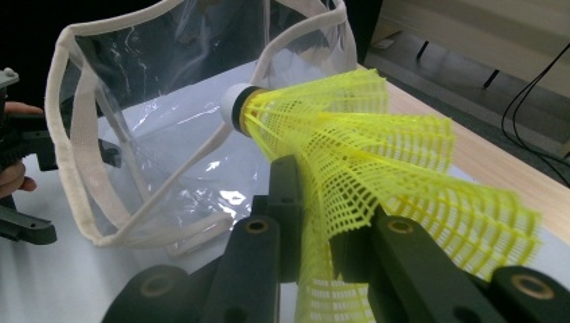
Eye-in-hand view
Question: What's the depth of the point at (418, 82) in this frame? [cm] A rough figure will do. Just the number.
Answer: 173

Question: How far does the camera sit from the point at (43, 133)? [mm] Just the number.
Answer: 269

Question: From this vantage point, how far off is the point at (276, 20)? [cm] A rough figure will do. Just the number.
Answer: 38

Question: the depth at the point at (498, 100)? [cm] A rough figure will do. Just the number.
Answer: 158

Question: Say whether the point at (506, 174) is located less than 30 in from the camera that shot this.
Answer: Yes

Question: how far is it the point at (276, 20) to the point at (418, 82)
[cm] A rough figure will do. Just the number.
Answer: 160

